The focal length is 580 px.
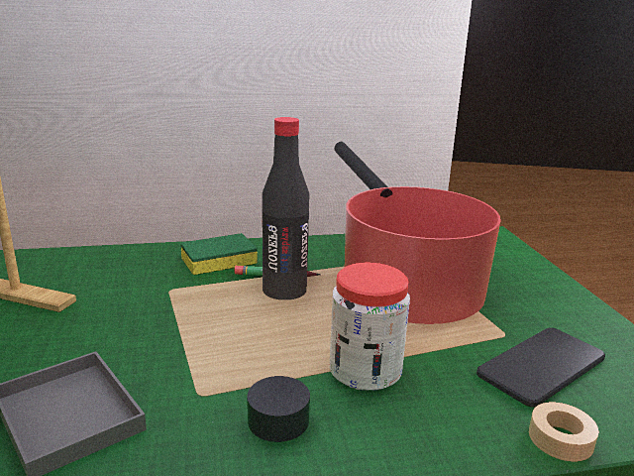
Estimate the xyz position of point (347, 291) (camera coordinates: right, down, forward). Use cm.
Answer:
(2.9, 5.1, 55.3)

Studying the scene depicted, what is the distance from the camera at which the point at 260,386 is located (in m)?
0.54

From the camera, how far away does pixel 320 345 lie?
2.168 ft

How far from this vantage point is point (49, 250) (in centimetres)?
87.8

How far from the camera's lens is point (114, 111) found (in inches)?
42.66

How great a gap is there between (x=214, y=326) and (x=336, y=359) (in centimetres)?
17.7

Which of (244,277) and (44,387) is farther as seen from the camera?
(244,277)

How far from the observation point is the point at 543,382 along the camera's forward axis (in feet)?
1.96

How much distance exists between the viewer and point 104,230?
1.17 metres

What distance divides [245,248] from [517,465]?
0.48 meters

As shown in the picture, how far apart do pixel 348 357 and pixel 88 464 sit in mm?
251

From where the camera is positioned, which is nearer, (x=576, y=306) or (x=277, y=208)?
(x=277, y=208)

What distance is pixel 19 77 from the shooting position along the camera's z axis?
103.0 centimetres

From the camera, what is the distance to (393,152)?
1226mm

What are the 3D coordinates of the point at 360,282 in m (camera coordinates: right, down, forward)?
(0.042, 0.043, 0.563)

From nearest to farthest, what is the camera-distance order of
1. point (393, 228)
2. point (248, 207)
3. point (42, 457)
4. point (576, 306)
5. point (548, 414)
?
1. point (42, 457)
2. point (548, 414)
3. point (576, 306)
4. point (393, 228)
5. point (248, 207)

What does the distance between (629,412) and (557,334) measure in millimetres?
130
